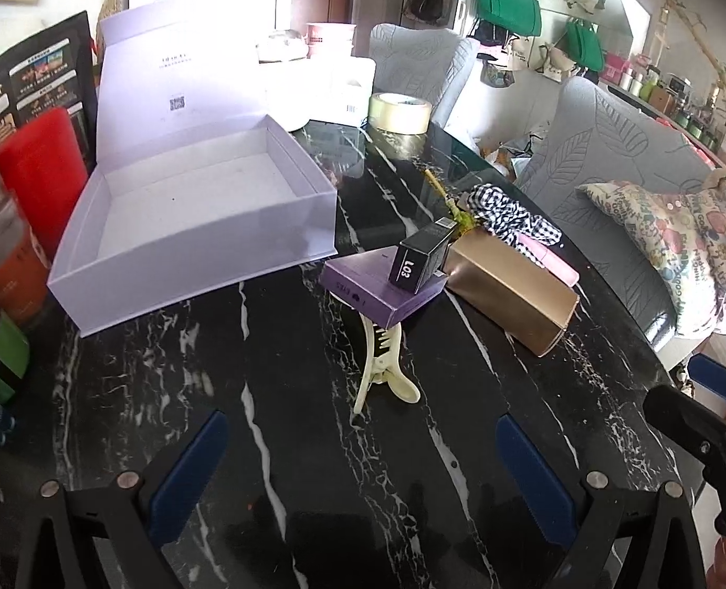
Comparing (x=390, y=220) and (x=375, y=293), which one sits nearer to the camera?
(x=375, y=293)

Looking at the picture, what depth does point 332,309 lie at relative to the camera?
0.221 meters

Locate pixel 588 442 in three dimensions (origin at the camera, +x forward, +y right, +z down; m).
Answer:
(0.164, 0.157, 0.099)

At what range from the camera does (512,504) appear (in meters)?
0.139

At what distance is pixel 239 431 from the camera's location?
6.20 inches

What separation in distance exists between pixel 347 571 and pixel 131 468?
13.3 centimetres

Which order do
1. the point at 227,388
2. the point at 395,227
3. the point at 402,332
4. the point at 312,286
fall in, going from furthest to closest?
the point at 395,227 → the point at 312,286 → the point at 402,332 → the point at 227,388

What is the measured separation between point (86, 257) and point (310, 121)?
0.410 m

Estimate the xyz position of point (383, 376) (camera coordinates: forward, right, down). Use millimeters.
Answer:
(182, 12, 47)

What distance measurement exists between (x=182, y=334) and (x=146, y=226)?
152mm

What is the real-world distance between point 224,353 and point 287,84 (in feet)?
1.255

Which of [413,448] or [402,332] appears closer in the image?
[413,448]

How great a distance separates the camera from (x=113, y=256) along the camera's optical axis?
0.160 meters

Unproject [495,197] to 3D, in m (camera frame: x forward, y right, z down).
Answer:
(0.230, 0.103, -0.077)

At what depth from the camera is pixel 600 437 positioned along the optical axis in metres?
0.166

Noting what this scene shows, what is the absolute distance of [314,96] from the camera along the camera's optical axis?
0.451 meters

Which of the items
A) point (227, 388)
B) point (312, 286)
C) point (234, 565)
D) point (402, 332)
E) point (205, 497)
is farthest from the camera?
point (312, 286)

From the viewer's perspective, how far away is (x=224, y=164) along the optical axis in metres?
0.350

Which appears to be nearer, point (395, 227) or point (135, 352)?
point (135, 352)

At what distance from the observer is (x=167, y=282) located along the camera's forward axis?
7.75 inches

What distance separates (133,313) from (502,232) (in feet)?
0.959

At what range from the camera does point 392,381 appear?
179 millimetres

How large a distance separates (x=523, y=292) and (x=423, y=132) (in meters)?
0.400
